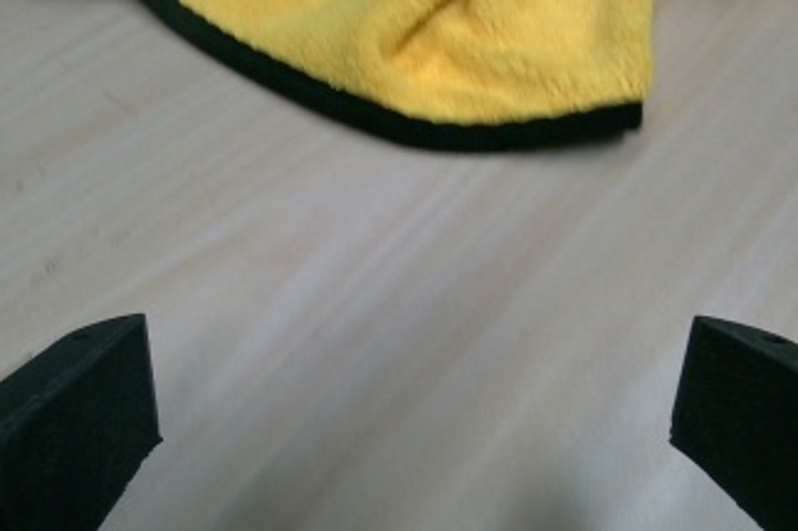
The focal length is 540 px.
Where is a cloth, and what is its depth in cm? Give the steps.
Position in the image: (436, 62)
Opposite edges: (243, 75), (651, 75)
Size in the image = 651 - 243 = 408 px
True size ≈ 13.6 cm
Depth = focal length × true size / size in the image = 540 × 13.6 / 408 = 18.0 cm
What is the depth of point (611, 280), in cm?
14.3
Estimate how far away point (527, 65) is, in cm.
16.9
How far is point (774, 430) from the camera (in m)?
0.07
